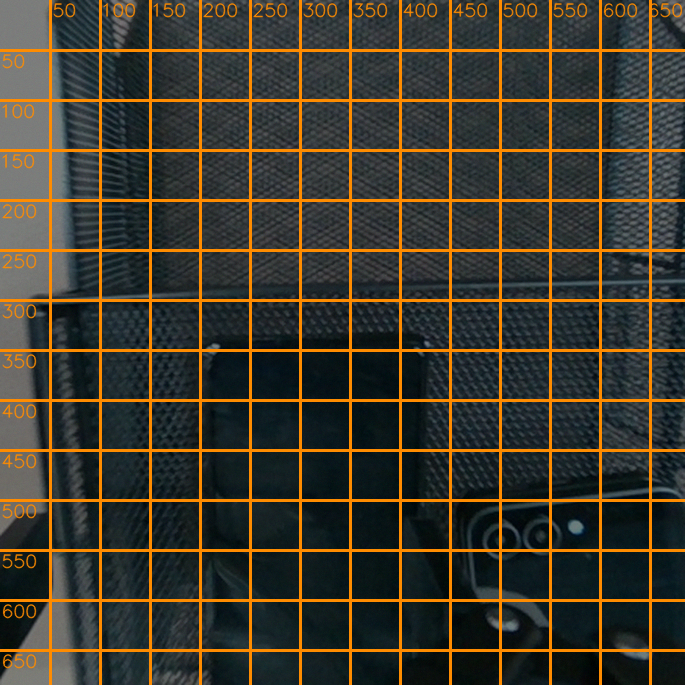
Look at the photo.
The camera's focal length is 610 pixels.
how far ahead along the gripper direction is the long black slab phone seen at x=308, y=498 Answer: ~0.036 m
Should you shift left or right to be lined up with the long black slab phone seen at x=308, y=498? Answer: right
